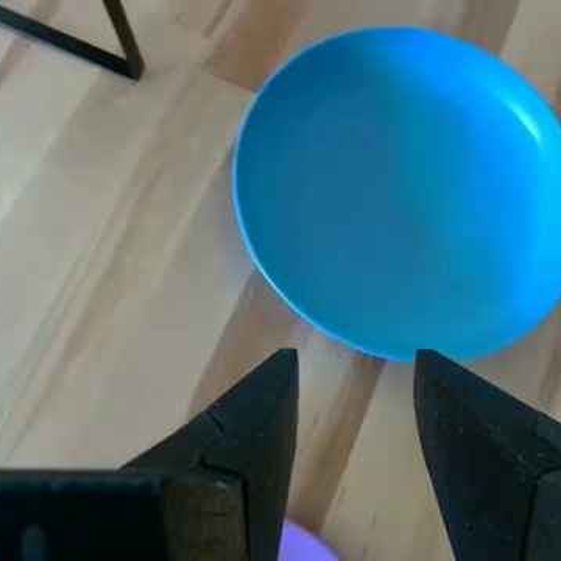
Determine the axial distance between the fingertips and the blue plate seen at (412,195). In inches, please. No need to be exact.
8
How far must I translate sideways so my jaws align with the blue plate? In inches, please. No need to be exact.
right 2
